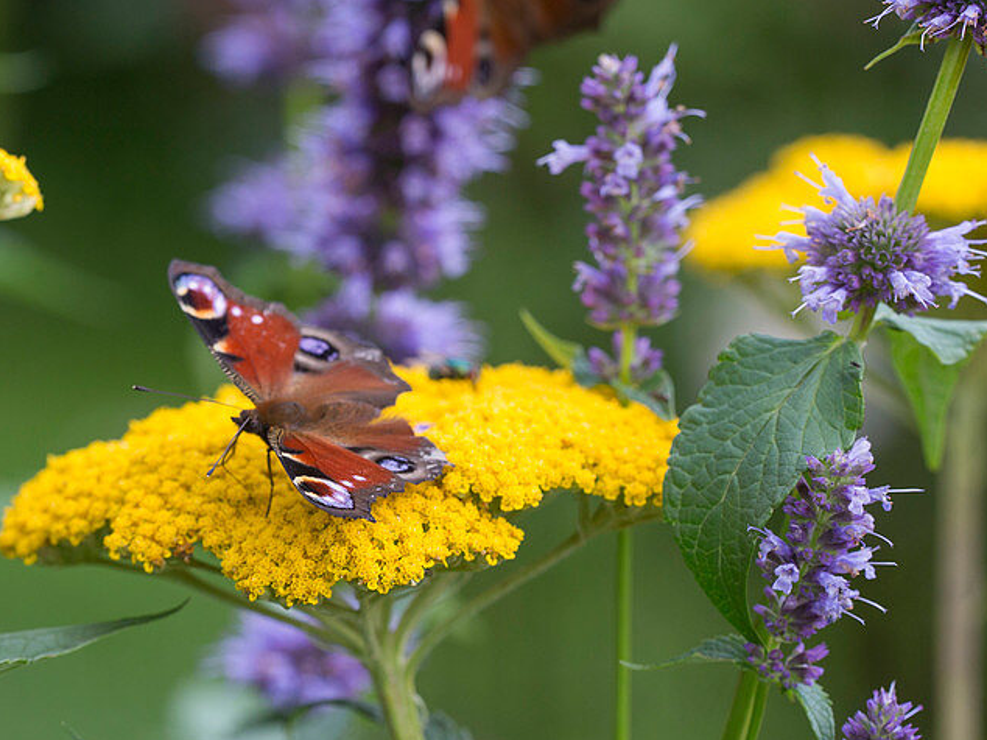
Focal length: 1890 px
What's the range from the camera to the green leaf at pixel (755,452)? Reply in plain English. Along the camera's viewing axis, the green leaf at pixel (755,452) is 26.8 cm out.
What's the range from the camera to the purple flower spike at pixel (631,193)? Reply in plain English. Along the camera's viewing axis, the purple flower spike at pixel (631,193) is 32.7 cm out.
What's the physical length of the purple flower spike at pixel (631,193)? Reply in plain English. The actual length of the purple flower spike at pixel (631,193) is close to 5.5 cm.
